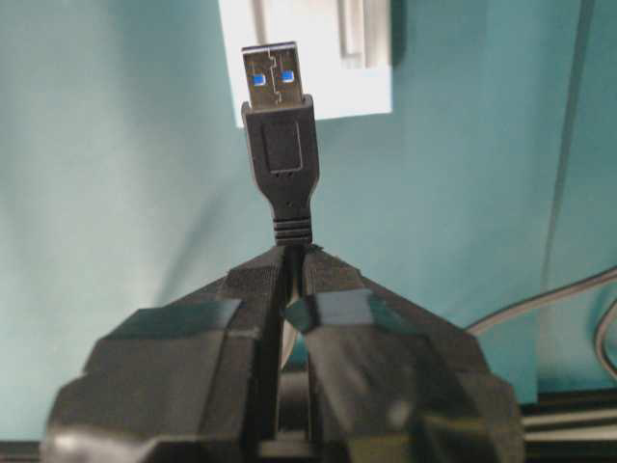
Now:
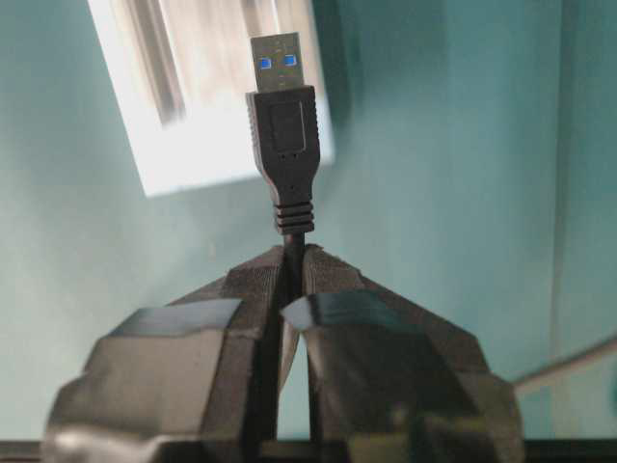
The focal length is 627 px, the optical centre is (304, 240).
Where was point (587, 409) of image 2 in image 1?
[565, 335]
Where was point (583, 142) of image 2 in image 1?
[586, 114]
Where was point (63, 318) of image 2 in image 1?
[148, 228]
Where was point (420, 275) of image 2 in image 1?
[442, 214]
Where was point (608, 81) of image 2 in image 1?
[612, 66]
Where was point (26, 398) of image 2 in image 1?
[109, 293]
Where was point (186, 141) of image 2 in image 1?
hidden
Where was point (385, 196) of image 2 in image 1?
[421, 146]
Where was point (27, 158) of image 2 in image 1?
[137, 93]
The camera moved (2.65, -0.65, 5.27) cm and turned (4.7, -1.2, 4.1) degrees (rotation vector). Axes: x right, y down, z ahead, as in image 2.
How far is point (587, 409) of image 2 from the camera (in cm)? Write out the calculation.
In image 1: (565, 335)
Lens distortion: small
Corrected for the turn = (565, 335) rotated by (-4.7, 1.2, -4.1) degrees = (593, 369)
Parallax in y = 369 - 409 = -40 px
Pixels from centre = 369 - 240 = 129 px
Depth = (focal length * move down - pixels from centre * move ahead) / parallax = (627 * (-0.65) - 129 * 5.27) / (-40) = (-407.55 - 679.83) / (-40) = -1087.38 / (-40) = 27.2 cm
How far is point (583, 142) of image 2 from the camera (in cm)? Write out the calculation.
In image 1: (586, 114)
Lens distortion: small
Corrected for the turn = (586, 114) rotated by (-4.7, 1.2, -4.1) degrees = (590, 146)
Parallax in x = 590 - 583 = 7 px, too small to triangulate
Depth by eye ≈ 22.3 cm
